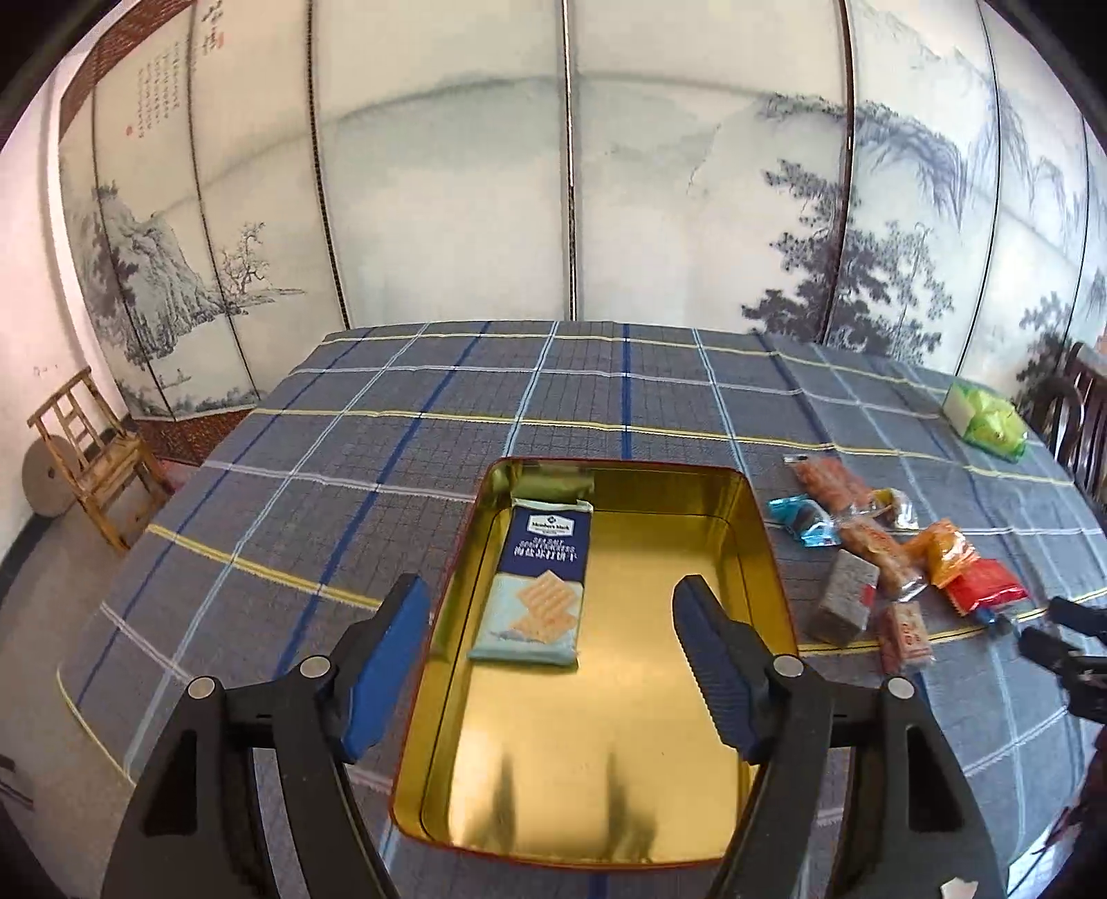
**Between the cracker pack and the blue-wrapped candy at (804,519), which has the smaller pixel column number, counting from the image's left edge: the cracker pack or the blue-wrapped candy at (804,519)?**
the cracker pack

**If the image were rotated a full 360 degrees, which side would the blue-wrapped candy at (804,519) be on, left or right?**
right

